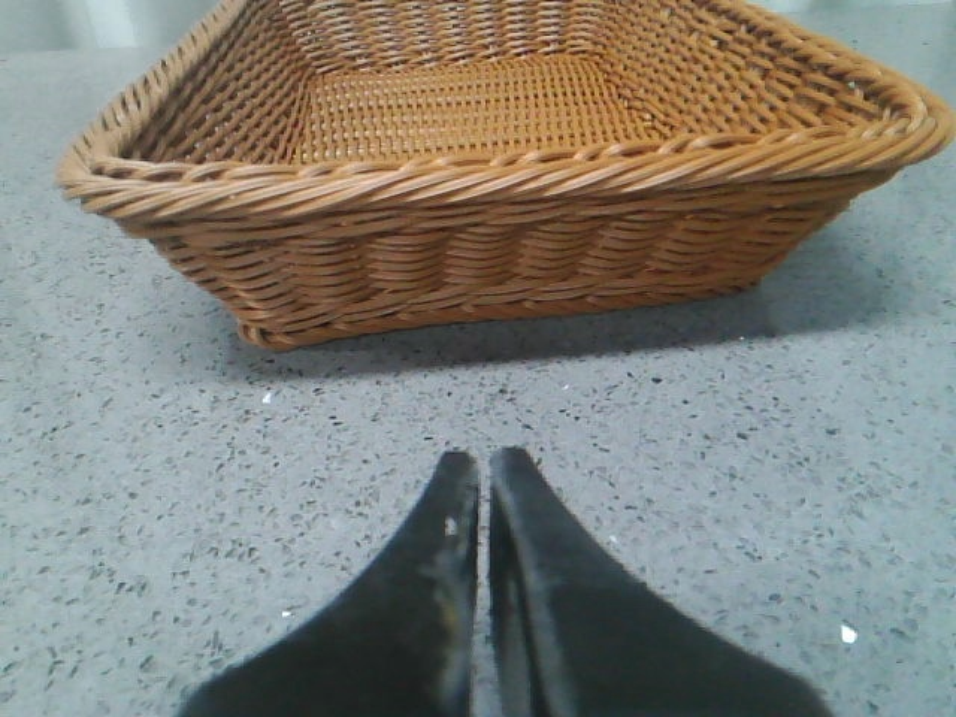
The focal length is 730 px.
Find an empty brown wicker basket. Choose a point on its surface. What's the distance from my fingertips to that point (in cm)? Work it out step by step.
Where the fingertips would meet: pixel (476, 538), depth ≈ 11.6 cm
Empty brown wicker basket: pixel (495, 224), depth ≈ 19.3 cm
Ahead = object depth - fingertip depth = 19.3 - 11.6 = 7.7 cm
Right of the fingertips ≈ 0.5 cm
Down from the fingertips ≈ -6.0 cm
Straight-line distance = √(ahead² + right² + down²) = √(7.7² + 0.5² + (-6.0)²) = 9.8 cm
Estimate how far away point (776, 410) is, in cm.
20.2
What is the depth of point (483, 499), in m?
0.174
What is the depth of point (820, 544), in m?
0.165
